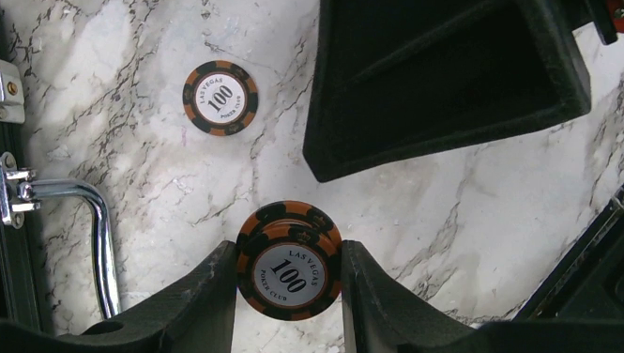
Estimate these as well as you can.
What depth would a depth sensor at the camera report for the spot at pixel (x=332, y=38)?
4.1 inches
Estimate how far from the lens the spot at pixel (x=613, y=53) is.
10.0 inches
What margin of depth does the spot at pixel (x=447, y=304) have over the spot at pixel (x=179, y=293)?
6.3 inches
